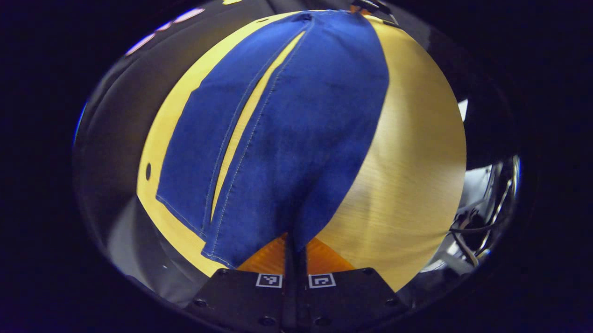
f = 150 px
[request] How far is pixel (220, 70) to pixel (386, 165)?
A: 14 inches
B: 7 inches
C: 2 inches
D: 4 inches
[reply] A
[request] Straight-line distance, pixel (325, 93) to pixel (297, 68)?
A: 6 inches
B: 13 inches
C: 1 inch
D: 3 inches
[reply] D
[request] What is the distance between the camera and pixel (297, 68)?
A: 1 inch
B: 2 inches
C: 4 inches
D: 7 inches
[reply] D
